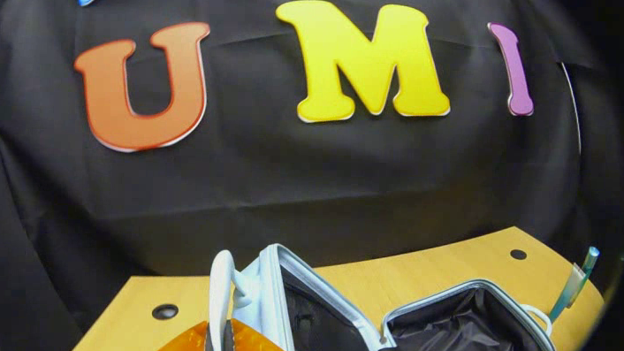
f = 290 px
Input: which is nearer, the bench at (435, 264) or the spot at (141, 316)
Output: The spot at (141, 316).
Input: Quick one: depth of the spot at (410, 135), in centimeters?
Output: ~56.0 cm.
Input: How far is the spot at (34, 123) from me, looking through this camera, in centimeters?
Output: ~36.2 cm.
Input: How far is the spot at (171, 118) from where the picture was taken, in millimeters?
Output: ~475 mm.
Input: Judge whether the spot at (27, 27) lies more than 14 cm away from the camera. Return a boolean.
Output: True
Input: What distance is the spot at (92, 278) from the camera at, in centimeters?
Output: ~45.8 cm.
